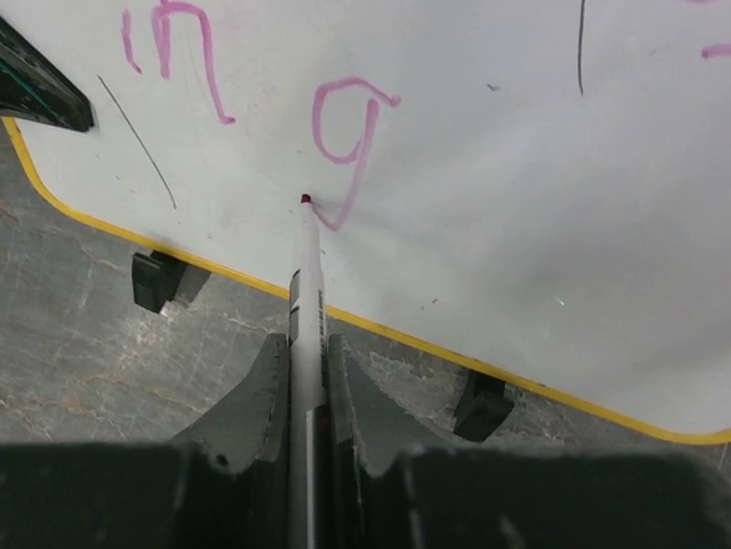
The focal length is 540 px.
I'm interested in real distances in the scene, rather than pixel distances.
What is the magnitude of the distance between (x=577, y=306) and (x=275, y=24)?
12.7cm

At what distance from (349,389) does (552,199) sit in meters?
0.086

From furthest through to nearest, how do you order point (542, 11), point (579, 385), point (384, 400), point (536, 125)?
point (579, 385) > point (536, 125) > point (542, 11) > point (384, 400)

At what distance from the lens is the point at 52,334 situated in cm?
25.3

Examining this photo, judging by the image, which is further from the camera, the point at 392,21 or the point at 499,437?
the point at 499,437

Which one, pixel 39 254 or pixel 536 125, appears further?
pixel 39 254

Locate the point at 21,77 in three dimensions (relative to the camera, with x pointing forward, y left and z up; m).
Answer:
(0.167, 0.113, 0.065)

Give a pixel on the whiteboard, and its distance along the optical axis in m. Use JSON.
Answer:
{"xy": [565, 207], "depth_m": 0.153}

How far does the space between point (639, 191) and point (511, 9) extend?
0.057 m

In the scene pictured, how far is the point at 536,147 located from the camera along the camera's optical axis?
14.2 centimetres

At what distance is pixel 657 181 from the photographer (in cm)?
13.9

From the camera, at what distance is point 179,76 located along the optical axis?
0.517 ft

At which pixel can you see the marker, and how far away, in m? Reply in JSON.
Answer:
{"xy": [306, 306], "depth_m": 0.143}

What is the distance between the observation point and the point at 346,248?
0.636 feet

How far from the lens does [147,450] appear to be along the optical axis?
0.110 feet

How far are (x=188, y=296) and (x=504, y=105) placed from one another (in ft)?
0.568

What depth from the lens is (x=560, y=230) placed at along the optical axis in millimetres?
160

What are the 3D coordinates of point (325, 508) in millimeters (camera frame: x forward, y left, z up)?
(87, 7, -39)

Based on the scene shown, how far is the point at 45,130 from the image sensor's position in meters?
0.194
